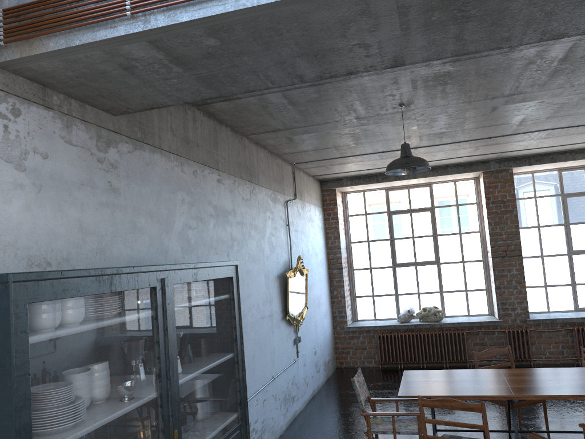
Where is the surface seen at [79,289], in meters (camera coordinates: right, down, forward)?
(-0.98, 0.32, 2.33)

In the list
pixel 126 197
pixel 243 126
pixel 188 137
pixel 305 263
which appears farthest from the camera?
pixel 305 263

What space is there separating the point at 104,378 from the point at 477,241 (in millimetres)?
9423

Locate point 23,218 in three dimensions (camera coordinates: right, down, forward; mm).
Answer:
(-1496, -8, 2813)

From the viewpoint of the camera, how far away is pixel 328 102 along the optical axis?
5373 mm

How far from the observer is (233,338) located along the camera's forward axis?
404 cm

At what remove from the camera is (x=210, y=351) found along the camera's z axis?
3.63 metres

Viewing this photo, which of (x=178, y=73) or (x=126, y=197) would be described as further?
(x=126, y=197)

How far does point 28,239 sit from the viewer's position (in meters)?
2.84

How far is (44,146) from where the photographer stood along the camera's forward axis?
3024mm

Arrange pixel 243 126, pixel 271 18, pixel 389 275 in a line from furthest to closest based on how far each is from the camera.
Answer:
pixel 389 275, pixel 243 126, pixel 271 18

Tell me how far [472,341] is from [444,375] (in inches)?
184

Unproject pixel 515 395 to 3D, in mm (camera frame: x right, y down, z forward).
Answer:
(2016, 1593, 4578)

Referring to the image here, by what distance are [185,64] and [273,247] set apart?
4445 millimetres

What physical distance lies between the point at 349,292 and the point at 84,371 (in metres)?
9.07

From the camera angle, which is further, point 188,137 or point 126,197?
point 188,137

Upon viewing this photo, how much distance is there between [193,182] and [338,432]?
385 centimetres

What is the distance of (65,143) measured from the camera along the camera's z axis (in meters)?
3.21

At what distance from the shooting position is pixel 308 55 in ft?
9.57

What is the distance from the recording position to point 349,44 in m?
2.80

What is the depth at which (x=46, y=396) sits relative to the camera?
6.92 feet

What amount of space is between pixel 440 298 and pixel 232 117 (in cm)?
692
